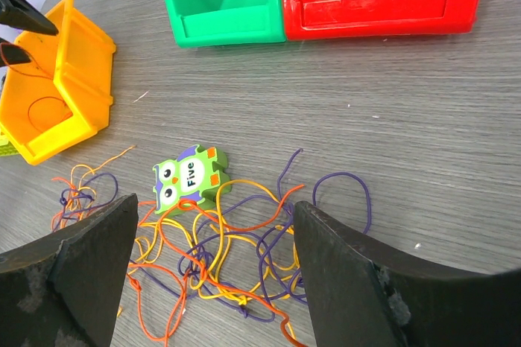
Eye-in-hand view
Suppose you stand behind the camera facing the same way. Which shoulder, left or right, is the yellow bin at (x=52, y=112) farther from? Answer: right
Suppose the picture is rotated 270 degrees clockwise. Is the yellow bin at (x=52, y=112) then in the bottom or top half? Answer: bottom
